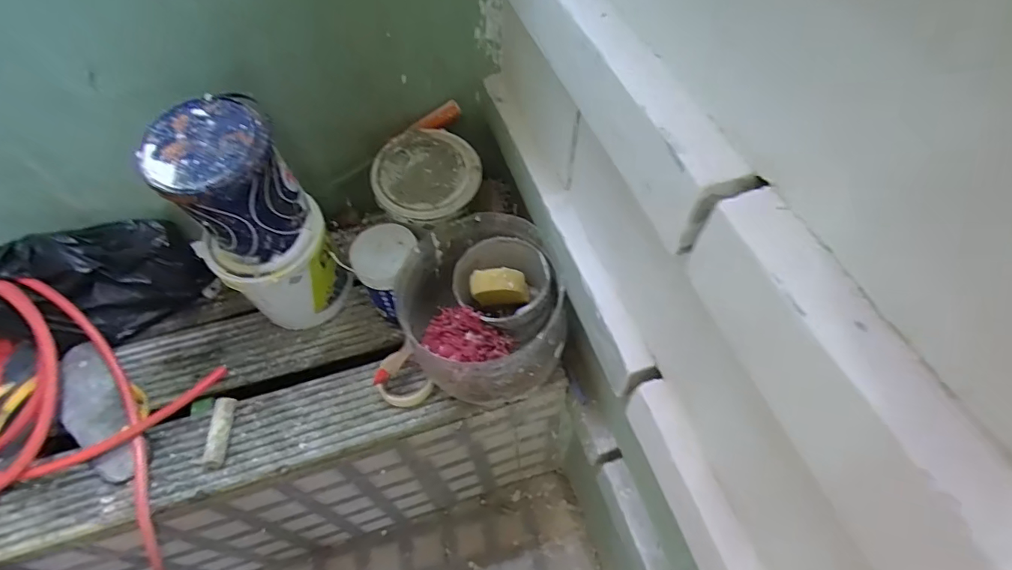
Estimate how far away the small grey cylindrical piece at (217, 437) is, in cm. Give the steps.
Opposite edges: (228, 397), (211, 469)
True size ≈ 11.7 cm
Size in pixels = √((228 − 211)² + (469 − 397)²) = 74 px
Focal length ≈ 510 px
Depth = focal length × true size / size in pixels = 510 × 11.7 / 74 = 80.6 cm
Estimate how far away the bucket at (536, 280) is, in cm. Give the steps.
Opposite edges: (462, 254), (552, 311)
True size ≈ 16.4 cm
Size in pixels = √((552 − 462)² + (311 − 254)²) = 107 px
Depth = focal length × true size / size in pixels = 510 × 16.4 / 107 = 78.2 cm
